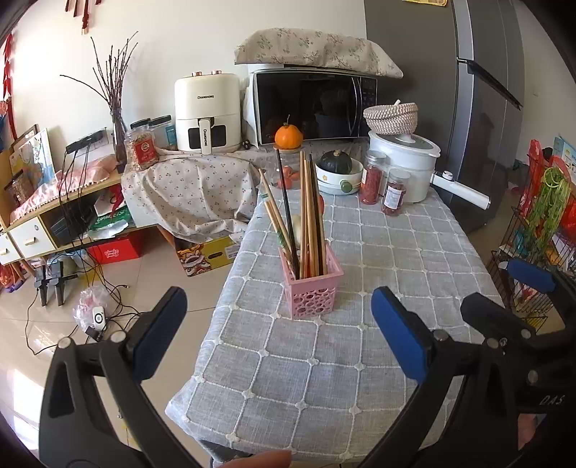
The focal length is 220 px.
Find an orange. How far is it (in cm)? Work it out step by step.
Position in the image: (288, 137)
Opposite edges: (276, 131), (301, 146)
Span in the image = √((301 − 276)² + (146 − 131)²) = 29 px
Physical span ≈ 8.3 cm
Distance = focal length × physical span / span in the image = 220 × 8.3 / 29 = 63.0 cm
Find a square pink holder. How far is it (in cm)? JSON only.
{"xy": [311, 284], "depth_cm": 28.8}
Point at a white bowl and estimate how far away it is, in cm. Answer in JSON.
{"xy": [334, 179], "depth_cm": 60.3}
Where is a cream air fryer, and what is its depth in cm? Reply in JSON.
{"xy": [207, 112], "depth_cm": 62.1}
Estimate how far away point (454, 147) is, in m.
0.559
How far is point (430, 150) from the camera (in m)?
0.484
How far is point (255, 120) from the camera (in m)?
0.646
